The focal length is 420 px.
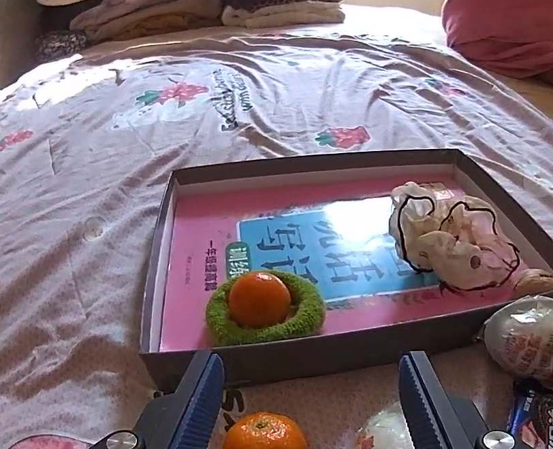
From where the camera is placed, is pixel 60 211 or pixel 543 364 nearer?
pixel 543 364

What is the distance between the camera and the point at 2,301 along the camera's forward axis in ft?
0.940

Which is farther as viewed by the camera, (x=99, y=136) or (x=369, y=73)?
(x=369, y=73)

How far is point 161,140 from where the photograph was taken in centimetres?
51.3

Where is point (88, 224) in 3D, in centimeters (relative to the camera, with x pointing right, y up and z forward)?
(-17.7, 0.2, 36.9)

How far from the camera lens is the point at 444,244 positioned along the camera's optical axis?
0.267 meters

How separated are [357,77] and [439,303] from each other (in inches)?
20.03

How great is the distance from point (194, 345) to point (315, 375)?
0.079 meters

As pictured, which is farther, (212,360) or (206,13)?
(206,13)

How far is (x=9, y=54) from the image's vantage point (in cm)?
95.0

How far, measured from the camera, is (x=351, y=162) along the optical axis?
42.0 centimetres

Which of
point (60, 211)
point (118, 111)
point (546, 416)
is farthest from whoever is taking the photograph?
point (118, 111)

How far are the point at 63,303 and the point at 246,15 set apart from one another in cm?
110.0

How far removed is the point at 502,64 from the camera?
30.99 inches

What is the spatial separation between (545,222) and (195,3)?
3.910ft

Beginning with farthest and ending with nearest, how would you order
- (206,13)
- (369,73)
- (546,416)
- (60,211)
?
(206,13)
(369,73)
(60,211)
(546,416)

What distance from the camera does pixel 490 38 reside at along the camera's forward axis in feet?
2.589

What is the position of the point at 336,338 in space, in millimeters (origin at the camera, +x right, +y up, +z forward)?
(32, -63, 224)

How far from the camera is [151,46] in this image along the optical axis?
874 mm

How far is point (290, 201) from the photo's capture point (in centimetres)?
39.8

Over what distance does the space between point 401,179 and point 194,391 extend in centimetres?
36.8

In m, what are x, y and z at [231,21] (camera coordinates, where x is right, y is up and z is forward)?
(-0.146, 0.620, 1.176)

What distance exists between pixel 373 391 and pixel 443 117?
465 mm
